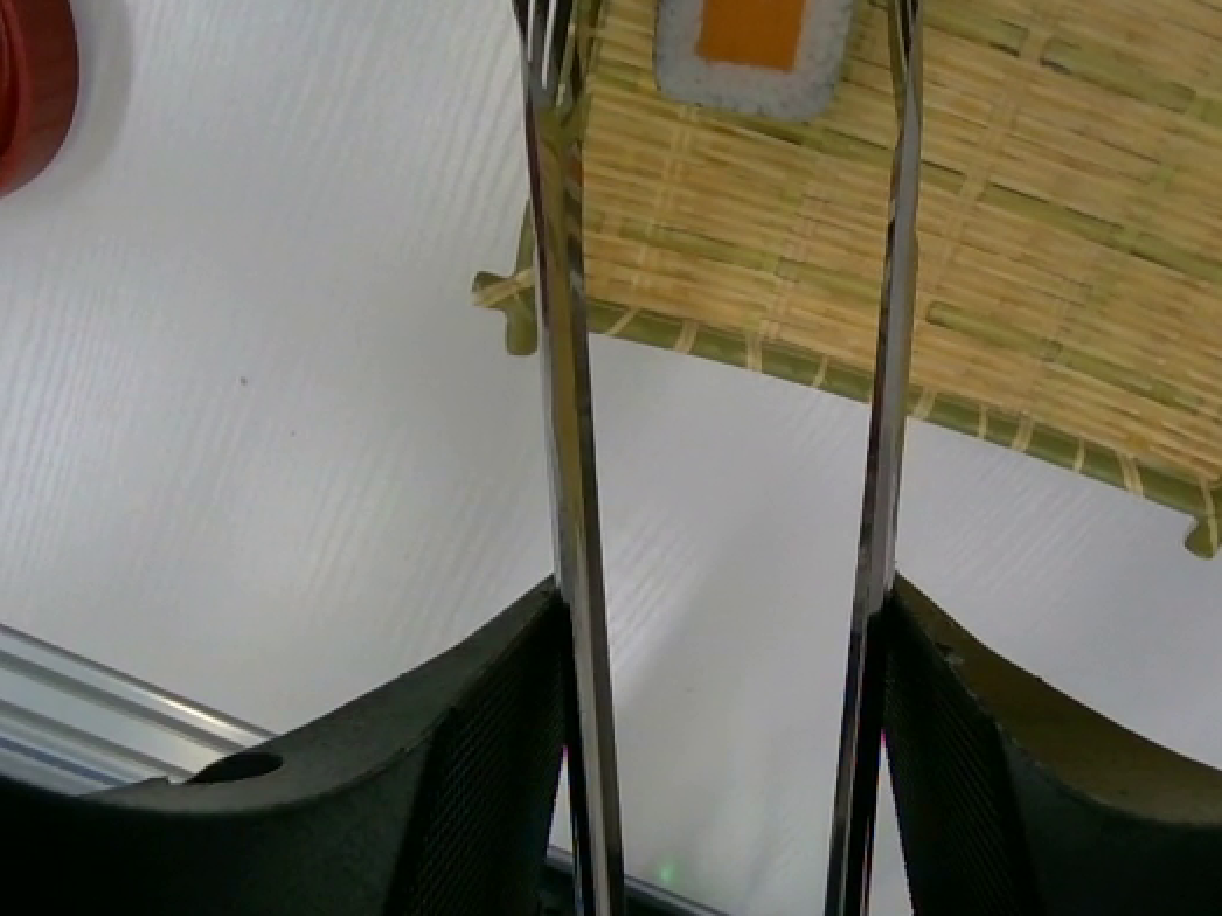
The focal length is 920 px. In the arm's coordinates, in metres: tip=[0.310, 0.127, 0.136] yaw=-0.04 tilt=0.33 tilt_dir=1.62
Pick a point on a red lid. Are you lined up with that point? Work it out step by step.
Red lid: at (36, 29)
Where the gripper would land: (741, 314)
Offset right in the picture ≈ -0.168 m
Offset up in the picture ≈ 0.068 m
Picture right, in the arm's axes = (cos(yaw), sin(yaw)) = (cos(-0.04), sin(-0.04)) = (0.999, -0.040)
Picture up, in the arm's axes = (-sin(yaw), cos(yaw)) = (0.040, 0.999)
Move = offset right × picture right + offset up × picture up = -0.168 × (0.999, -0.040) + 0.068 × (0.040, 0.999) = (-0.165, 0.075) m
Target = tip + move = (0.310, 0.127) + (-0.165, 0.075) = (0.145, 0.202) m
Length of the move = √((-0.165)² + 0.075²) = 0.181 m
Lined up (within 0.02 m)? 0.181 ≥ 0.02, so no
